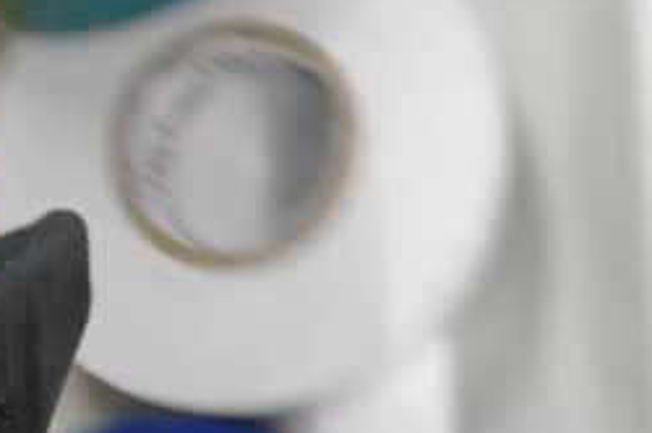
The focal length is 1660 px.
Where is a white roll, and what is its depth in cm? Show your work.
Position in the image: (277, 152)
Endpoints: (180, 4), (353, 384)
Apparent span = √((353 − 180)² + (384 − 4)²) = 418 px
Real span ≈ 6.1 cm
Depth = focal length × real span / apparent span = 1660 × 6.1 / 418 = 24.2 cm
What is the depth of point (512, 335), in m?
0.246
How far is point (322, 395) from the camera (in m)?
0.232
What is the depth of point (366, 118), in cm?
23.5
